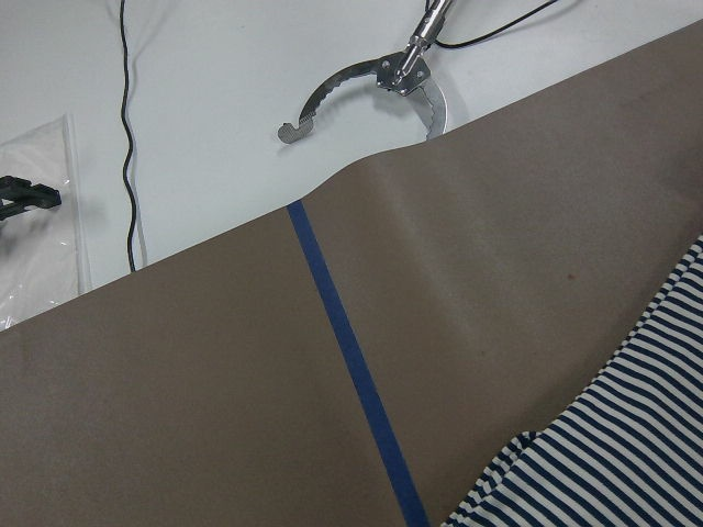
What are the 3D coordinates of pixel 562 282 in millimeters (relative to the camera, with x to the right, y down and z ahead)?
(110, 8, 266)

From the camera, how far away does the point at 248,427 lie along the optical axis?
0.887 ft

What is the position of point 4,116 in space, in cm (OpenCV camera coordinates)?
(-39.7, -17.1, 58.0)

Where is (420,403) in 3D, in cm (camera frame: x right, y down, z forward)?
(3.4, 6.9, 25.6)

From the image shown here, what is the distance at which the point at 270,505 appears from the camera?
0.252 meters

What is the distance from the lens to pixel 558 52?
46.0 centimetres

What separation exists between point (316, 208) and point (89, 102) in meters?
0.390

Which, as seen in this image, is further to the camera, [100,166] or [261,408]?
[100,166]

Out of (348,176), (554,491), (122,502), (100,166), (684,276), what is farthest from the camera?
(100,166)

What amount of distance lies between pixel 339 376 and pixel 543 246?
0.425 ft

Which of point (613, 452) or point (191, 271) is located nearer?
point (613, 452)

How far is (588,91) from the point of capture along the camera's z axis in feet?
1.017

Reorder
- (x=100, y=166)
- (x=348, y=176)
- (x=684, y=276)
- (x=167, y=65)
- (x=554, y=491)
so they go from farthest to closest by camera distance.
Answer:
1. (x=167, y=65)
2. (x=100, y=166)
3. (x=348, y=176)
4. (x=684, y=276)
5. (x=554, y=491)

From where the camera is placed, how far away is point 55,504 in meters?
0.275

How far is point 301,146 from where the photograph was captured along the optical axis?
1.555ft

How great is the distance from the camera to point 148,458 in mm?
276

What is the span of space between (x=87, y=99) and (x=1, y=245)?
184mm

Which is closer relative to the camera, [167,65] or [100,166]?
[100,166]

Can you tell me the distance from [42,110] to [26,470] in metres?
0.439

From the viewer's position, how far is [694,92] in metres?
0.294

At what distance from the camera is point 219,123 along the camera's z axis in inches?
19.99

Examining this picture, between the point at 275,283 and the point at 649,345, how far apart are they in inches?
7.69

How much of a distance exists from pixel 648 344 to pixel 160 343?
25.8cm
